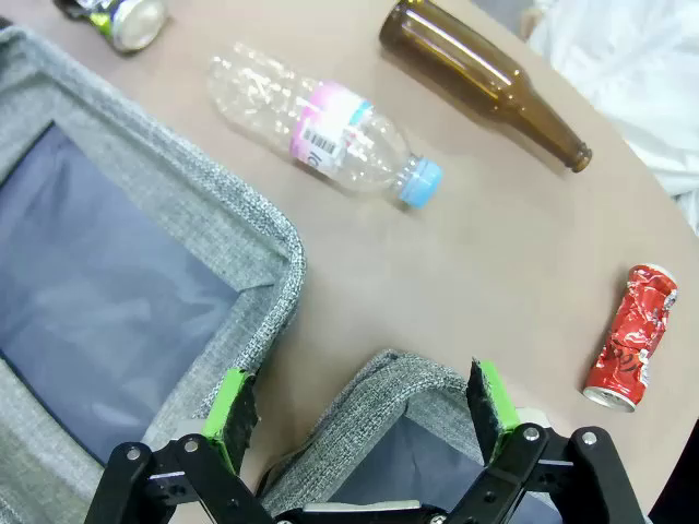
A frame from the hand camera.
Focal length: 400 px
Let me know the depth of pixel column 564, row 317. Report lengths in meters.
About 0.291m.
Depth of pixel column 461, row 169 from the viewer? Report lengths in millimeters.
Depth: 291mm.
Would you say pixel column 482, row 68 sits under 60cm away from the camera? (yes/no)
yes
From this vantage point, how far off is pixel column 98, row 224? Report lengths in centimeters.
23.5cm, roughly.
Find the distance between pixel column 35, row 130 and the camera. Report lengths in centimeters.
Roughly 22.4cm from the viewpoint.
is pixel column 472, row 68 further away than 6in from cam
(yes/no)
yes
